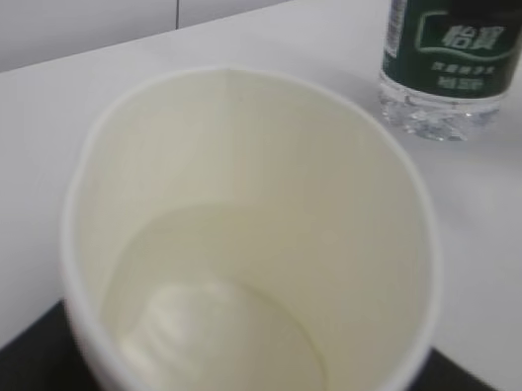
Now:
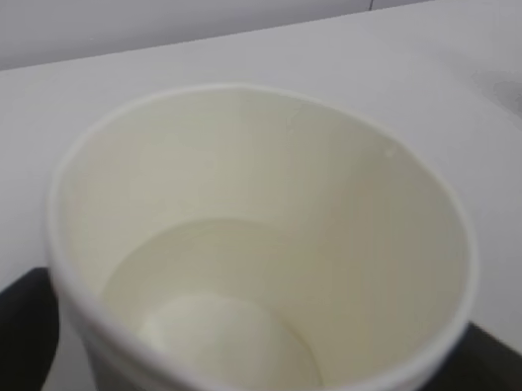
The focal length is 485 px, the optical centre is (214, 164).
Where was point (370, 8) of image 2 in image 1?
[177, 26]
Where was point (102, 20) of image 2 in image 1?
out of view
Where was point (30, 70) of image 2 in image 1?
out of view
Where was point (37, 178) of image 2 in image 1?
out of view
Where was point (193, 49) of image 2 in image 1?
out of view
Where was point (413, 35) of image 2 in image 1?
[214, 54]
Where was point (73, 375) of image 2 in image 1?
out of view
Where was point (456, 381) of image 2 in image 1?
on the gripper
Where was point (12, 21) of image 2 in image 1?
out of view
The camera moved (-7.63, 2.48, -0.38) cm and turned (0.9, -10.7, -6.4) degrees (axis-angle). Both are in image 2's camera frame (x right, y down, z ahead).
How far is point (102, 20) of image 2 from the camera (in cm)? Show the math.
In image 1: out of view, so can't triangulate
Depth ≈ 31.3 cm
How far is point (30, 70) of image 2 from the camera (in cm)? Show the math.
In image 1: out of view, so can't triangulate
Depth ≈ 28.5 cm
